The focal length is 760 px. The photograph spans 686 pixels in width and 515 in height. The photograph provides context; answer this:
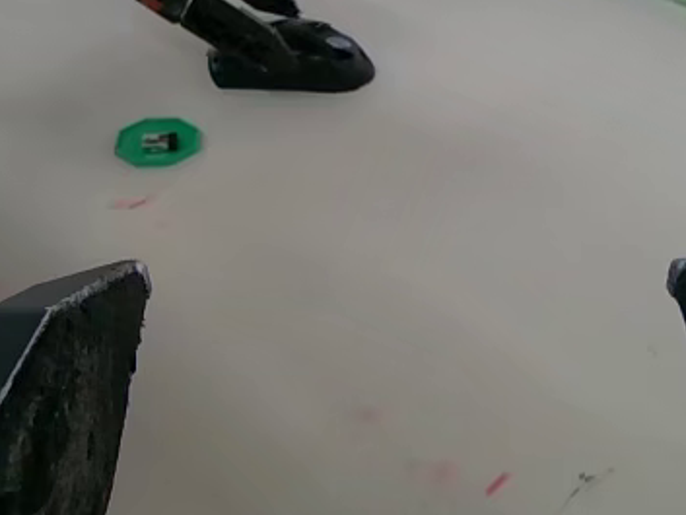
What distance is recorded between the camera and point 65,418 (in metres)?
0.072

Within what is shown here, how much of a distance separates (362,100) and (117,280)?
0.388 m

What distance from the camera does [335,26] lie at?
1.809 ft

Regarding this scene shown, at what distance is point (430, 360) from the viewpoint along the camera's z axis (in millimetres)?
301

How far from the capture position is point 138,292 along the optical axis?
0.343ft

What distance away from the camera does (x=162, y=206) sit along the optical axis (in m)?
0.379

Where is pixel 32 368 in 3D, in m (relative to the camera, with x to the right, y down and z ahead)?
(-0.027, 0.010, 0.066)

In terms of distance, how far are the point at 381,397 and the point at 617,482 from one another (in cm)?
8.8

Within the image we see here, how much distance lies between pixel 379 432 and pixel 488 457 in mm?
40

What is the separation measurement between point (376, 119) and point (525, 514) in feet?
0.860

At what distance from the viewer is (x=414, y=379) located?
0.294m

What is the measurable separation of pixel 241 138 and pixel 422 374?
19.6 cm

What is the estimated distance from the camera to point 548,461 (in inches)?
10.60

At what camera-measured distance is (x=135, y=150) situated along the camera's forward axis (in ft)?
1.342

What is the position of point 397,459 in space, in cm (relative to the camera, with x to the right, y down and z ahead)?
(1.9, 7.1, 26.7)

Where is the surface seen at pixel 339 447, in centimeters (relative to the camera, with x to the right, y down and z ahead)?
(-0.2, 6.8, 27.0)

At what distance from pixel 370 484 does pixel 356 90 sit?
0.935ft

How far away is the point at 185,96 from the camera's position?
1.522 ft
